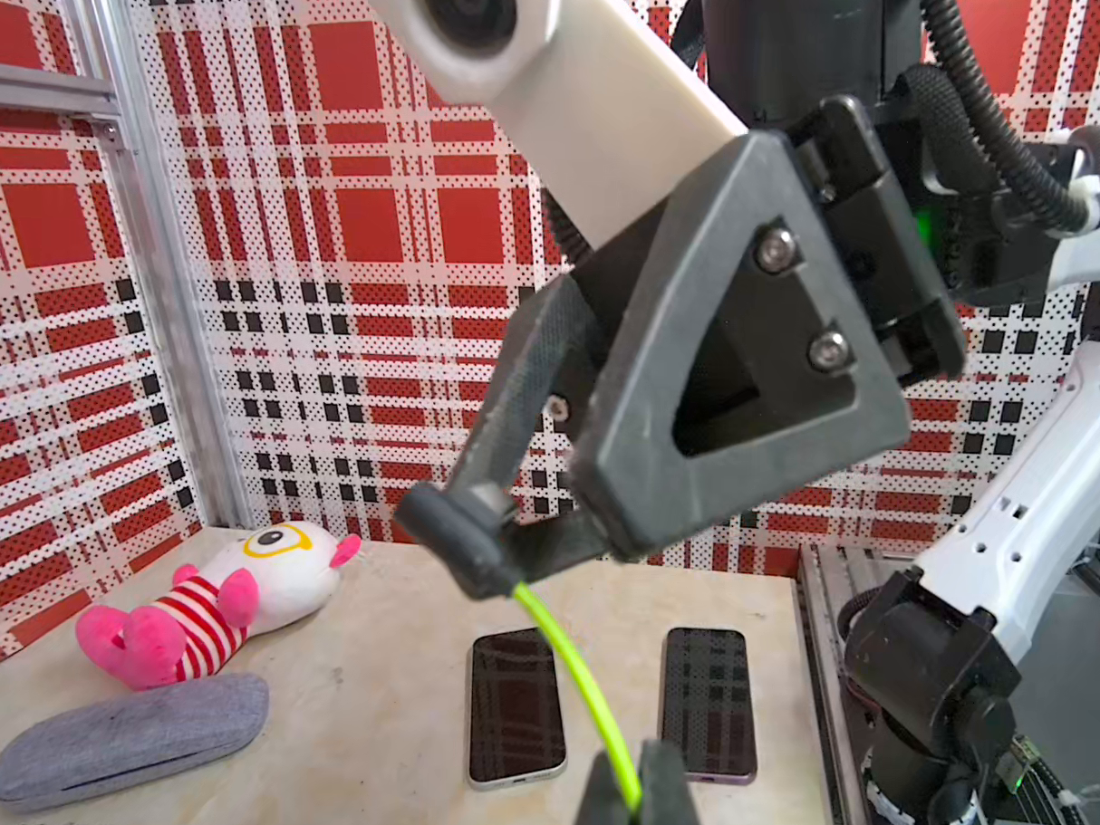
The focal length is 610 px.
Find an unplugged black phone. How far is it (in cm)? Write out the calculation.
Location: (703, 704)
Opposite edges: (660, 705), (751, 705)
Span in pixels = 751 - 660 = 91 px
Physical span ~ 7.3 cm
Depth = focal length * physical span / span in pixels = 610 * 7.3 / 91 = 48.9 cm
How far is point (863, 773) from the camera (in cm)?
42.0
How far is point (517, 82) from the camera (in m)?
0.14
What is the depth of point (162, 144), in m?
0.66
